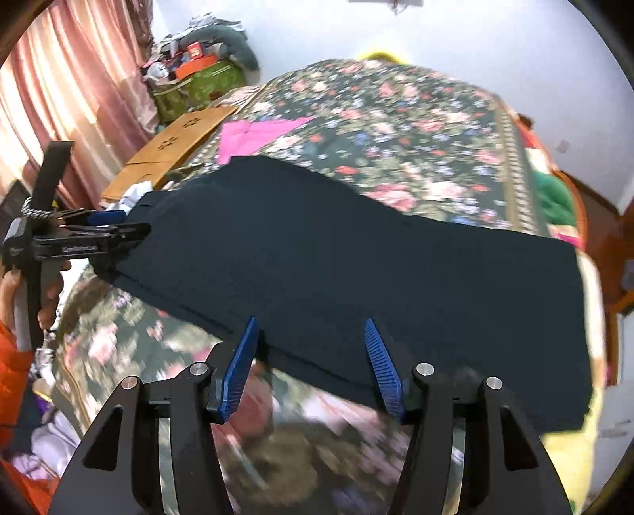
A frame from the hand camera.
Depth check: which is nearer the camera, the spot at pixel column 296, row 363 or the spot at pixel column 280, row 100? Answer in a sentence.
Of the spot at pixel column 280, row 100 and the spot at pixel column 296, row 363, the one nearer the lens is the spot at pixel column 296, row 363.

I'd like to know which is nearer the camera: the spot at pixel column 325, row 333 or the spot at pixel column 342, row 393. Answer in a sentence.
Between the spot at pixel column 325, row 333 and the spot at pixel column 342, row 393, the one more in the foreground is the spot at pixel column 342, row 393.

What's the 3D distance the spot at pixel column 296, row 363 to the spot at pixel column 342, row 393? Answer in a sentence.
The distance from the spot at pixel column 296, row 363 to the spot at pixel column 342, row 393 is 0.031 meters.

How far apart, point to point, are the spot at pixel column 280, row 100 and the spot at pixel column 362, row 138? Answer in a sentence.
The actual distance between the spot at pixel column 280, row 100 and the spot at pixel column 362, row 138 is close to 0.383 meters.

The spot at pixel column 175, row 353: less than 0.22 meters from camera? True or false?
True.

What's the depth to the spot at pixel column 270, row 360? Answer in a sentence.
Seen from the camera, the spot at pixel column 270, row 360 lies at a depth of 0.128 meters.

